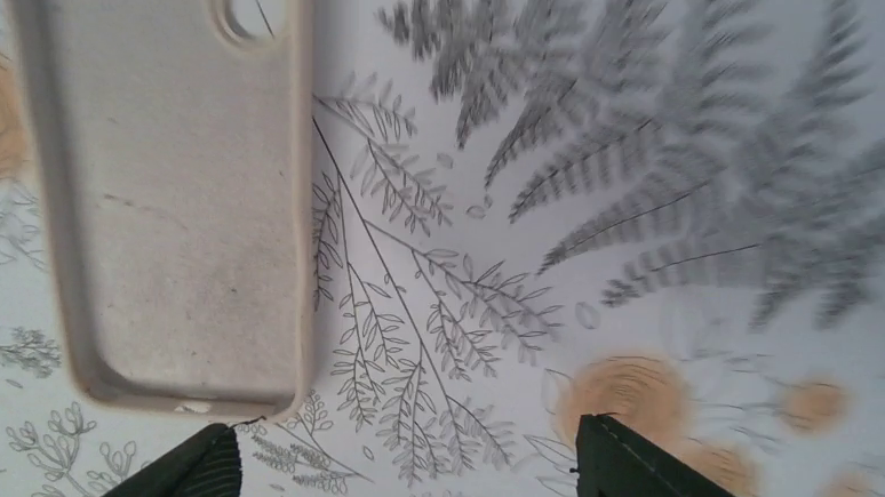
1. What is the projected distance from the fingertips to the beige phone case at [166, 98] along the approach direction, in inches?
2.8 inches
2. How far to the left or right of where the gripper is pointing is the beige phone case at [166, 98], in inches?
2.8 inches left
3. Which direction along the image's vertical axis must the gripper shift to point at the beige phone case at [166, 98]?
Up
